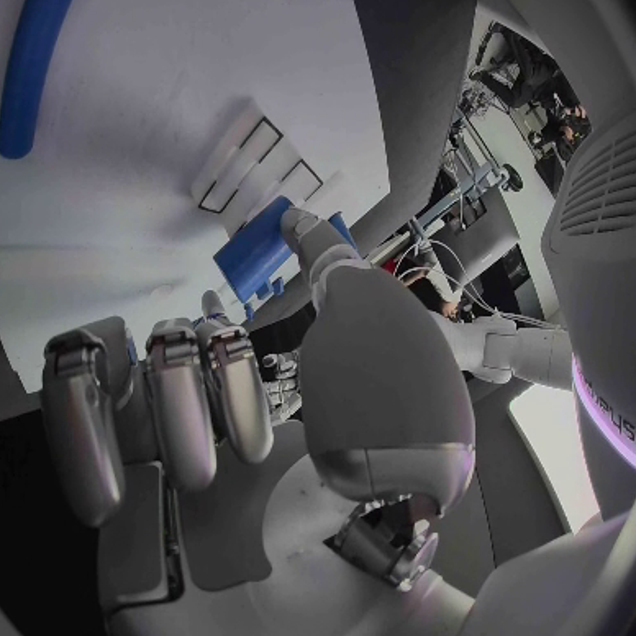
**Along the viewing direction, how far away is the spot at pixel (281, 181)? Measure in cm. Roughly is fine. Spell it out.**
thirteen centimetres

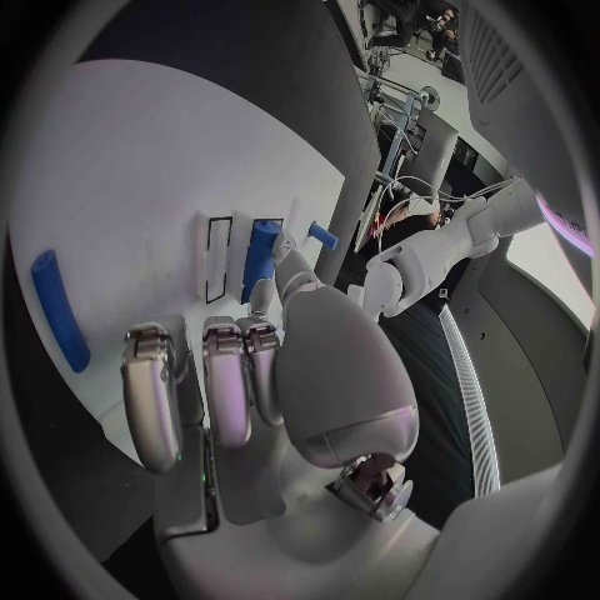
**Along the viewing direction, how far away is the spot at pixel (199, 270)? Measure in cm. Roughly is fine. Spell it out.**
eleven centimetres

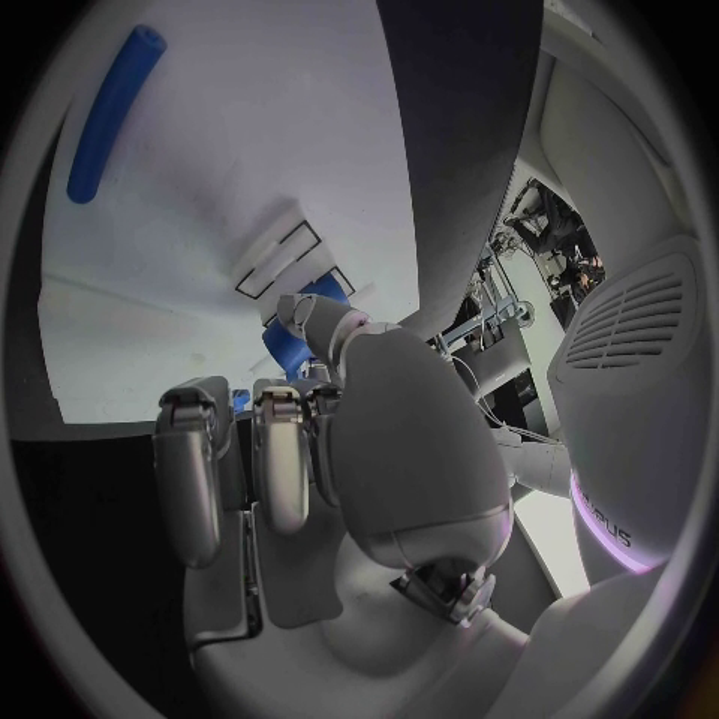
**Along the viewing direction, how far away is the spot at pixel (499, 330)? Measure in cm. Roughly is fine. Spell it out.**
one hundred thirty centimetres

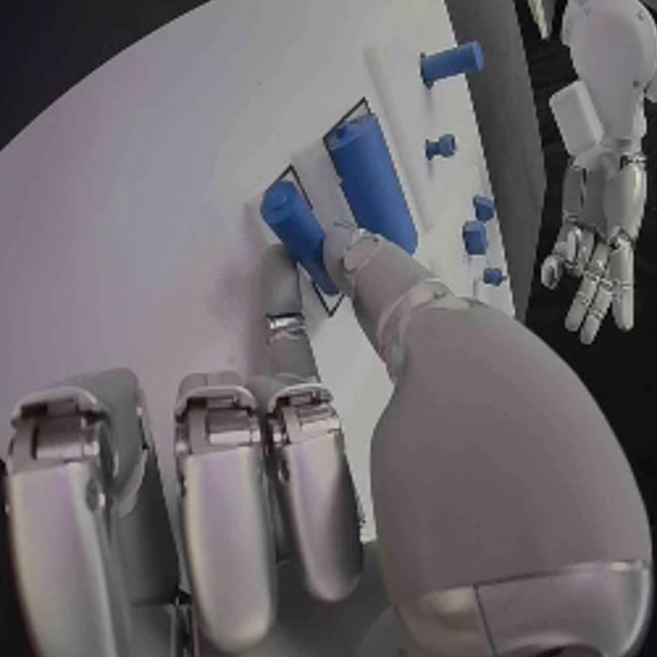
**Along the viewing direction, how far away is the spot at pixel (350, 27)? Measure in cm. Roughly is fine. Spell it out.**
seventeen centimetres

